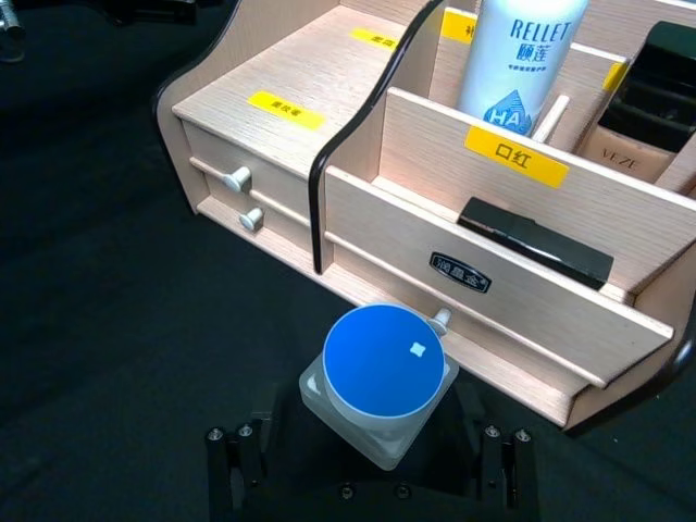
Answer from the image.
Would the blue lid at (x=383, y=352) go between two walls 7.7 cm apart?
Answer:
yes
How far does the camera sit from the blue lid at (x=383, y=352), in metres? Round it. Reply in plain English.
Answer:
The range from the camera to the blue lid at (x=383, y=352) is 0.19 m.
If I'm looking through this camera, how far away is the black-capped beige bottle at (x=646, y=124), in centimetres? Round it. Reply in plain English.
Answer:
Seen from the camera, the black-capped beige bottle at (x=646, y=124) lies at a depth of 19 cm.
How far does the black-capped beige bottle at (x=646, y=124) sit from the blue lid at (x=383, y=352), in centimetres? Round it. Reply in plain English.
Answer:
Straight-line distance, the blue lid at (x=383, y=352) to the black-capped beige bottle at (x=646, y=124): 16 cm.
